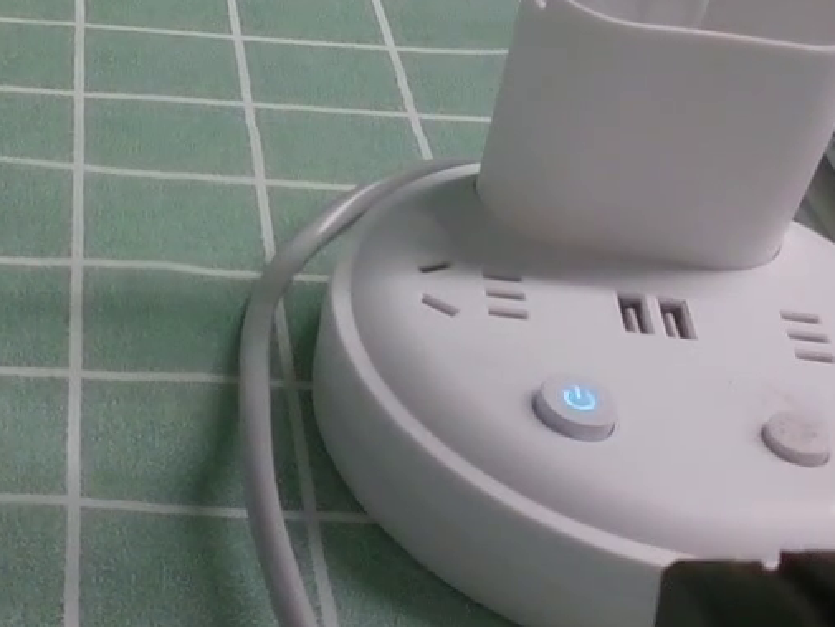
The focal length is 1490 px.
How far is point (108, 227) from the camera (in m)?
0.377
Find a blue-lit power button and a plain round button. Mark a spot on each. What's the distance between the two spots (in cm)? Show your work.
Blue-lit power button: pixel (574, 407), depth ≈ 28.6 cm
Plain round button: pixel (796, 435), depth ≈ 28.5 cm
Gap in the image plane ≈ 4.2 cm
Depth gap = 28.6 - 28.5 = 0.1 cm
Total distance = √(gap in the image plane² + depth gap²) = √(4.2² + 0.1²) = 4.2 cm
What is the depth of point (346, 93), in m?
0.439
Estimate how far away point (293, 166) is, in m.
0.406
